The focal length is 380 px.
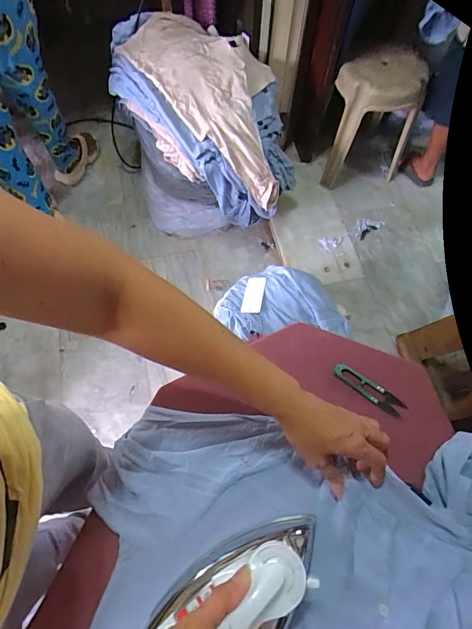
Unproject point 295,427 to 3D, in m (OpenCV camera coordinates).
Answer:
(0.062, 0.118, 0.394)

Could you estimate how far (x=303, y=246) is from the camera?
153.7 centimetres

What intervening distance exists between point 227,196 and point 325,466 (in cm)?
106.5

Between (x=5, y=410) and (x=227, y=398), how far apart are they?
10.25 inches

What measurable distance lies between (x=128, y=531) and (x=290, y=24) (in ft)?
4.959

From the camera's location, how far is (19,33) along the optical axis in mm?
1007

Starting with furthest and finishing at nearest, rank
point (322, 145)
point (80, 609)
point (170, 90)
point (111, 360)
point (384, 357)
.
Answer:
point (322, 145)
point (111, 360)
point (170, 90)
point (384, 357)
point (80, 609)

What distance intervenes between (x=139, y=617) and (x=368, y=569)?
0.842 feet

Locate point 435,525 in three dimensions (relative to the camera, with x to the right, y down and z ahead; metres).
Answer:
(0.222, 0.234, 0.420)

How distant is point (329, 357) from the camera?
1.723 feet

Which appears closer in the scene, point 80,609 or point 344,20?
point 80,609

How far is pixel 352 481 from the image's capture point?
45.9 cm

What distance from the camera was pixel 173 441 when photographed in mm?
492

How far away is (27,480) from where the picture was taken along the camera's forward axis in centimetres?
39.1

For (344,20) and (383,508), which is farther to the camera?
(344,20)

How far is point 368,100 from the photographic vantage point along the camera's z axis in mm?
1312

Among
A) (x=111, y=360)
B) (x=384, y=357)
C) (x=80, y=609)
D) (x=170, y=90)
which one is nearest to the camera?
(x=80, y=609)

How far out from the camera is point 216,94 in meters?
1.219

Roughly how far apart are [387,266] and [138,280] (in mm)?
1394

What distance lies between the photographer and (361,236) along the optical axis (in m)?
1.555

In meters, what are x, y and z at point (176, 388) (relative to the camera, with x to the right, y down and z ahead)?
(-0.083, 0.104, 0.530)

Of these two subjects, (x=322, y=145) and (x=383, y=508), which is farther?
(x=322, y=145)

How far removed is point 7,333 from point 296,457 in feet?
4.284
